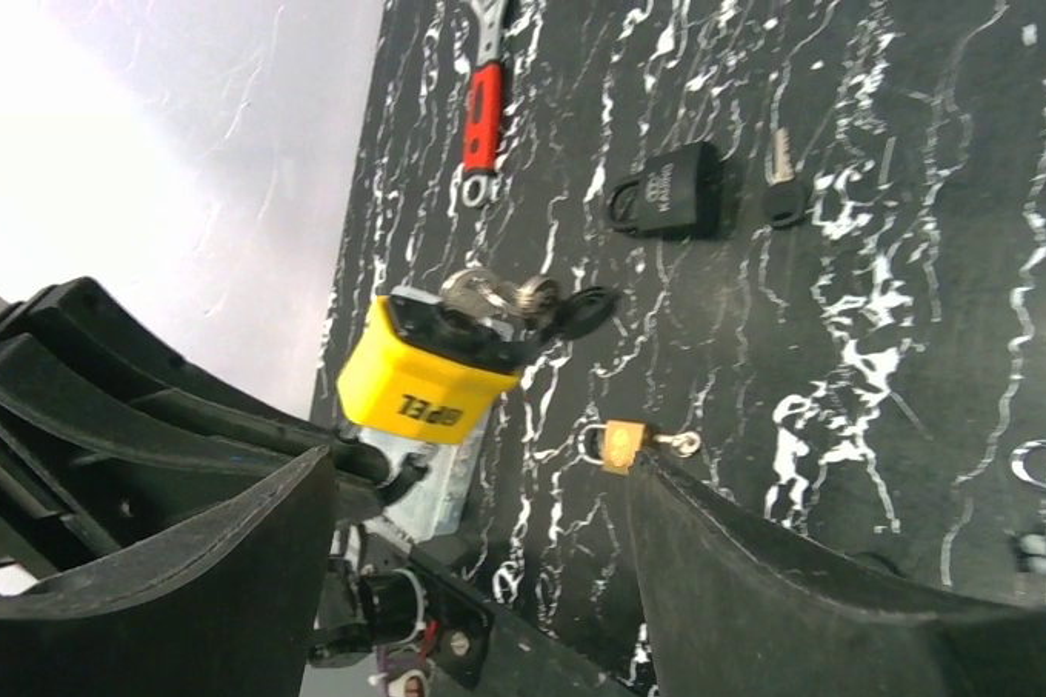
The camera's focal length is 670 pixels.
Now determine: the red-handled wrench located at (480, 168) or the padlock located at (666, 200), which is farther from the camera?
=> the red-handled wrench
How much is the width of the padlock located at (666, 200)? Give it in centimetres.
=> about 5.3 centimetres
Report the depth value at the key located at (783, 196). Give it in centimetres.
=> about 40.2 centimetres
